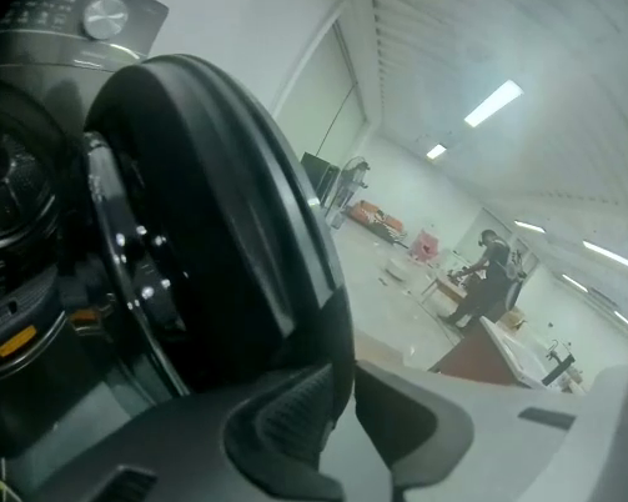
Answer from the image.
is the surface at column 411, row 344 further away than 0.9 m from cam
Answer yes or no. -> yes
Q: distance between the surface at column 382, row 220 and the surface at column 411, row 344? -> About 4.73 m.
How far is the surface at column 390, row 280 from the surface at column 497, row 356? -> About 2.44 m apart.
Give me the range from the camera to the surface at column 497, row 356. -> It's roughly 0.50 m from the lens.
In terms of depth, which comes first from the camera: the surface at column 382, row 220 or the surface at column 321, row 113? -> I'd say the surface at column 321, row 113.
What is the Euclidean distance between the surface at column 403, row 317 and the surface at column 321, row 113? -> Approximately 3.19 m.
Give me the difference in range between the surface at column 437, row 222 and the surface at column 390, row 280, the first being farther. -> The surface at column 437, row 222 sits 2.35 m further back.
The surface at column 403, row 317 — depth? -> The camera is 2.02 m from the surface at column 403, row 317.
